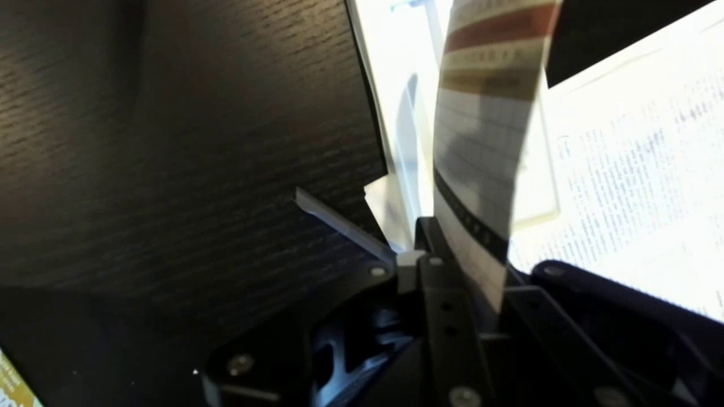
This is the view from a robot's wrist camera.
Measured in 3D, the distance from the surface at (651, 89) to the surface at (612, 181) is 6.0 cm.
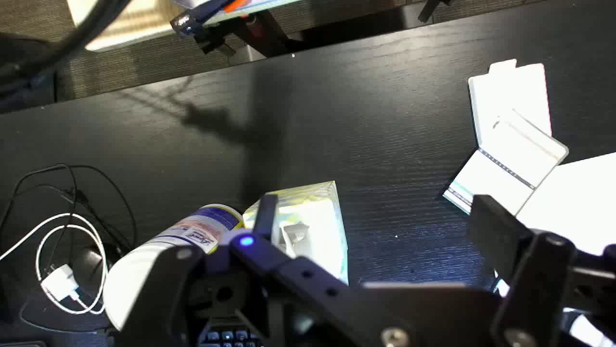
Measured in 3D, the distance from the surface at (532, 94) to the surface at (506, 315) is 52.1 cm.
